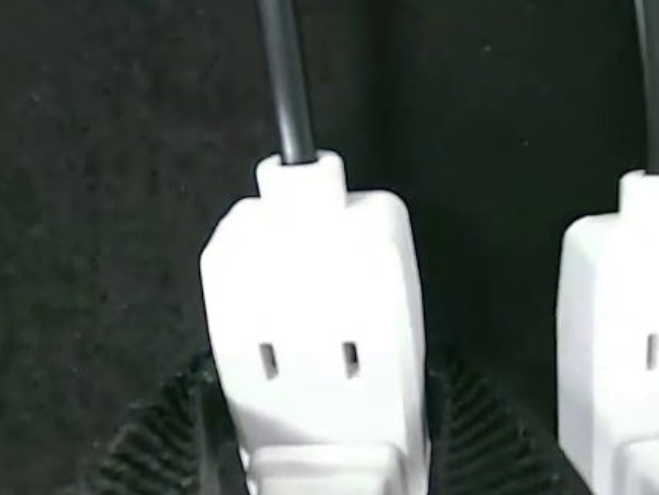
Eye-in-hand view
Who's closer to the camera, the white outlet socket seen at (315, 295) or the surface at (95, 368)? The white outlet socket seen at (315, 295) is closest.
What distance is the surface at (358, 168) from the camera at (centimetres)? It's 12.0 cm away.
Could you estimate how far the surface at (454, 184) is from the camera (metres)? Depth: 0.120 m.
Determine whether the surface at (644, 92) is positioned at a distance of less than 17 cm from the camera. yes
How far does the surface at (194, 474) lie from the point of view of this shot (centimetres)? Somewhere near 9.6 cm.
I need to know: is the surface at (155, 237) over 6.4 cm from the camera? yes
